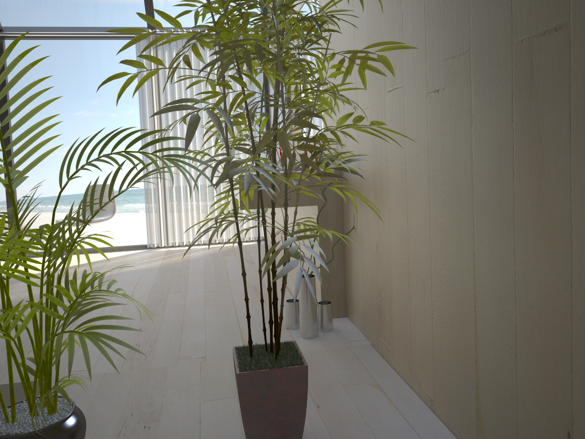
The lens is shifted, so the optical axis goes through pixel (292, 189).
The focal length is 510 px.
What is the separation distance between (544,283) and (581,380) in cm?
20

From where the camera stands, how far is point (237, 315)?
2771 millimetres

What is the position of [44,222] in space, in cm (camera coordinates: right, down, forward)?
(-688, 93, 1405)

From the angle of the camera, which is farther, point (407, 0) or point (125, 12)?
point (125, 12)

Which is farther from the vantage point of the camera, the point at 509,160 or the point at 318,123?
the point at 318,123

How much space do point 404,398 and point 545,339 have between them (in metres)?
0.80

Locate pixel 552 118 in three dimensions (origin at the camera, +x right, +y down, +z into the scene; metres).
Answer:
(0.53, -0.14, 1.03)

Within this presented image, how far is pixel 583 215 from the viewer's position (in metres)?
0.96

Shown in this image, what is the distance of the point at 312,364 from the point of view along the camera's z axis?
2.07 metres

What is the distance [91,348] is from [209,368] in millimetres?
664

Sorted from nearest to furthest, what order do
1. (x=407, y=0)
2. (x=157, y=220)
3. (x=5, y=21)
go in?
(x=407, y=0)
(x=157, y=220)
(x=5, y=21)

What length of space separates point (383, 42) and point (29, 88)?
0.91 m

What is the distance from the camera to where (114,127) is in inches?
575

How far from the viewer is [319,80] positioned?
131 cm

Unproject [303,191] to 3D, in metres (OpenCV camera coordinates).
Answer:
(0.03, 0.01, 1.27)

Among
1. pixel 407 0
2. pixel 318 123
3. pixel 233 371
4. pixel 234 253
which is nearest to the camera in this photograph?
pixel 407 0

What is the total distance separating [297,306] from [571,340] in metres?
1.61

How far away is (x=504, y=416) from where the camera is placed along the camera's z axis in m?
1.26

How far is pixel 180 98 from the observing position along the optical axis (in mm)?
4846

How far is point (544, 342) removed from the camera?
1.09m

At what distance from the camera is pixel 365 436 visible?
1.53m

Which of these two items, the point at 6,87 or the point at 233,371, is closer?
the point at 6,87

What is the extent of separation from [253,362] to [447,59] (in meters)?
1.04
